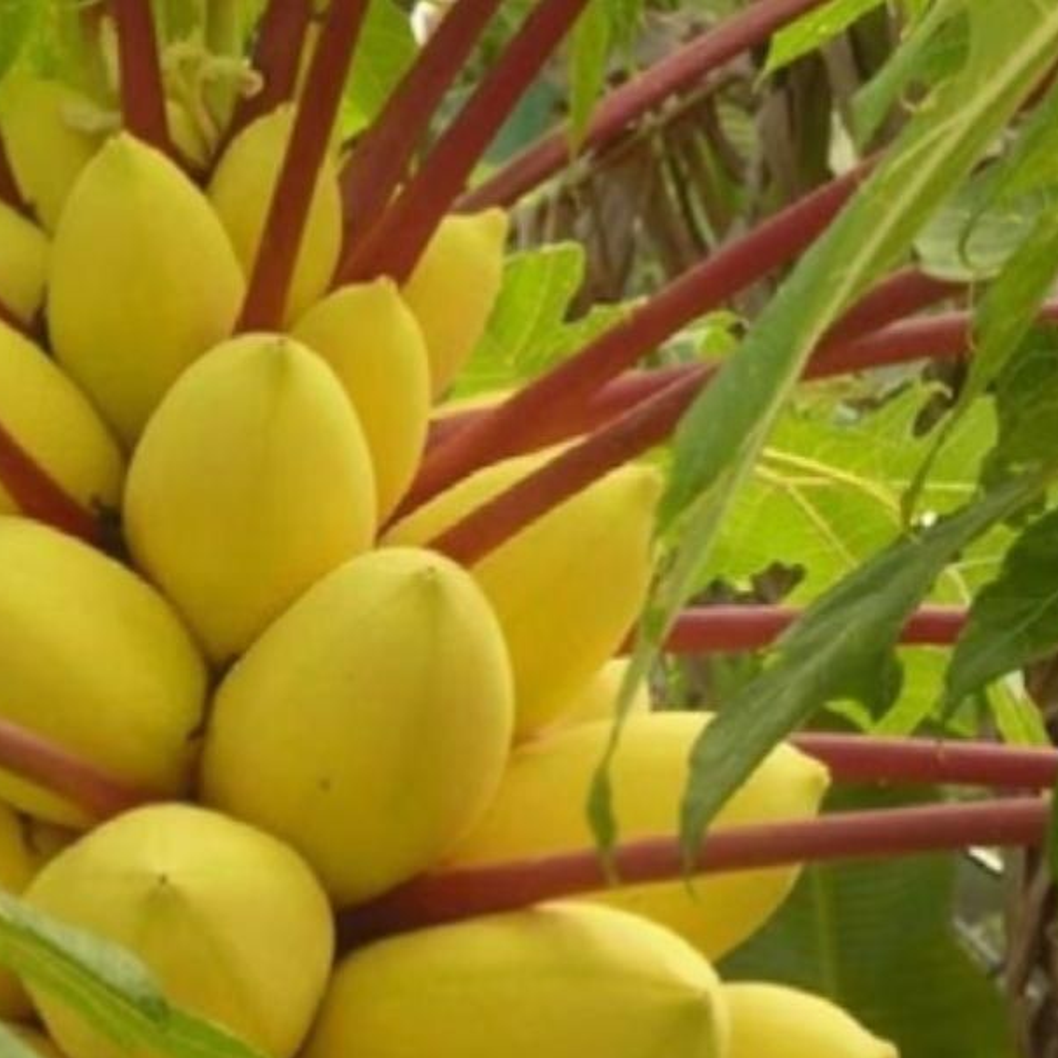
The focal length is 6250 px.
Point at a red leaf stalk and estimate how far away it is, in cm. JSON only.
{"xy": [634, 337], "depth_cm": 272.8}
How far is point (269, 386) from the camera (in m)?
2.662
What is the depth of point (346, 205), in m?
2.853
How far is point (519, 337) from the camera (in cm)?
329.2
